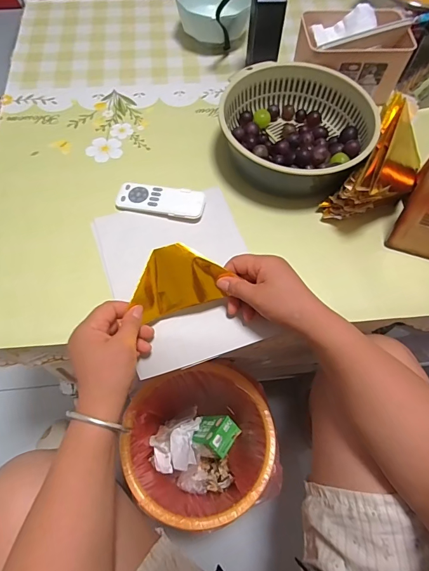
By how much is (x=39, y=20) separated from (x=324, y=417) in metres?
0.902

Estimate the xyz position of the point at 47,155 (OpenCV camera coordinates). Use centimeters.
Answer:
(-26.5, -20.7, 58.0)

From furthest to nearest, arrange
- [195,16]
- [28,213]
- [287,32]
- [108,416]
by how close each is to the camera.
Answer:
[287,32]
[195,16]
[28,213]
[108,416]

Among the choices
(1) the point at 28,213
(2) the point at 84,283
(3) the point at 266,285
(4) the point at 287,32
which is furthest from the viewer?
(4) the point at 287,32

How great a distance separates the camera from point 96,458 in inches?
13.65

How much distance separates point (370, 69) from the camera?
1.905 feet

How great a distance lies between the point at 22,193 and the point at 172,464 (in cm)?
51.9

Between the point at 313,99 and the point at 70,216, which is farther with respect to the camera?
the point at 313,99

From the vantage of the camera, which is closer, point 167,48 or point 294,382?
point 167,48

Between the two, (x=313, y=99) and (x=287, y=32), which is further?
(x=287, y=32)

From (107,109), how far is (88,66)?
0.395 feet

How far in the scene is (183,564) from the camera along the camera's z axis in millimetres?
443

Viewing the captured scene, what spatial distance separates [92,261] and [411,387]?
1.323ft

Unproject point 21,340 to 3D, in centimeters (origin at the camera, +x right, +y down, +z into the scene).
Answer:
(-23.4, 6.7, 44.4)

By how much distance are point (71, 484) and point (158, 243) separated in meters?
0.307

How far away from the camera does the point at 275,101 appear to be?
0.596 meters

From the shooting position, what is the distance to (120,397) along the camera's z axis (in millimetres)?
367

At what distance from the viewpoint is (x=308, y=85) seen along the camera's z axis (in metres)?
0.588

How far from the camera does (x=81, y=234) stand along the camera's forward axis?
1.672 ft

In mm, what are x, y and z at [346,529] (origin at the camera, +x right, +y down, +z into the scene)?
(149, 275, 409)

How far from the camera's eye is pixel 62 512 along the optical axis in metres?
0.319

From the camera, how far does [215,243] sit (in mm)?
519

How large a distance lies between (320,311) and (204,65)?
0.547 m
